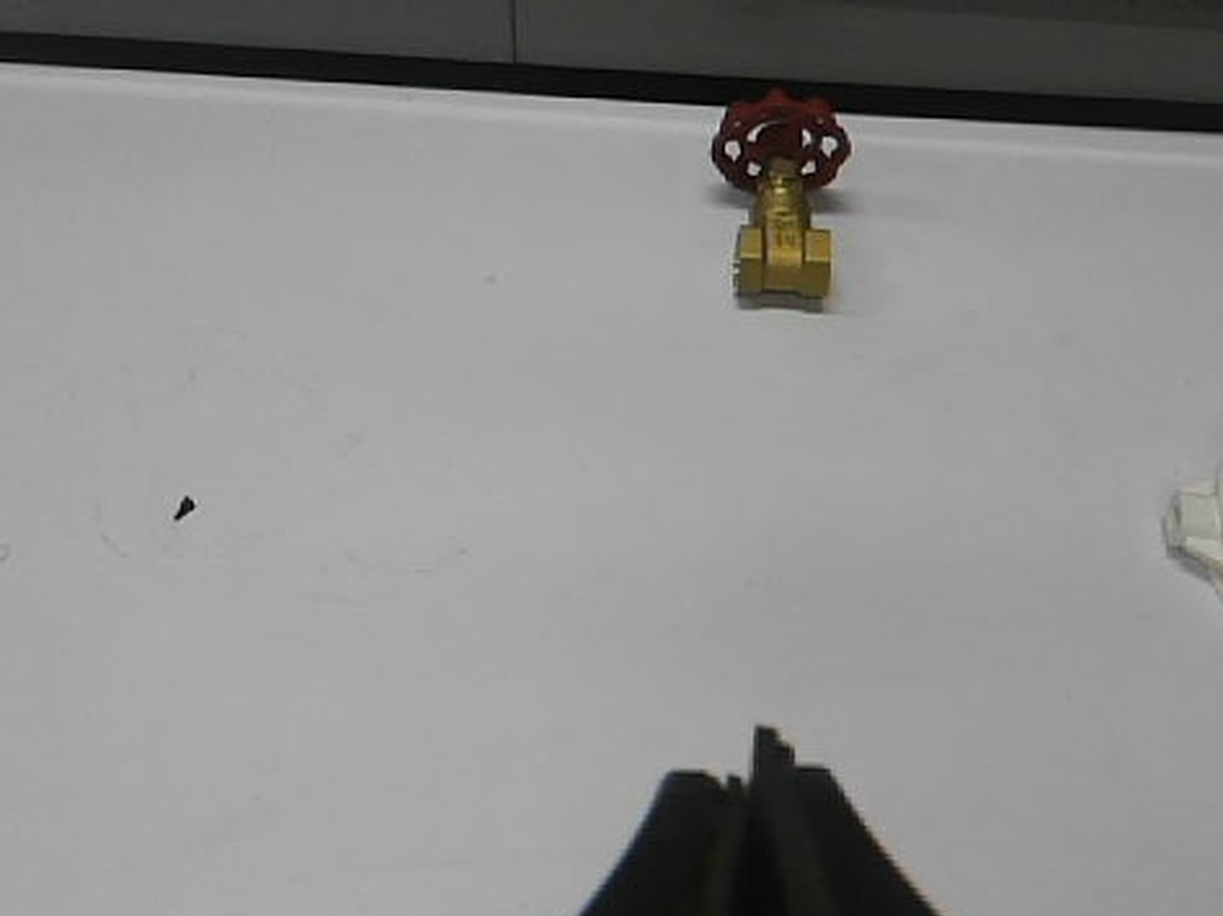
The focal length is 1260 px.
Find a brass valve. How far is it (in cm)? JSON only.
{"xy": [777, 148], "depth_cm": 47.9}
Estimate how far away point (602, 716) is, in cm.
35.8
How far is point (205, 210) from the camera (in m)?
0.475
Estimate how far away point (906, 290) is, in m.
0.476
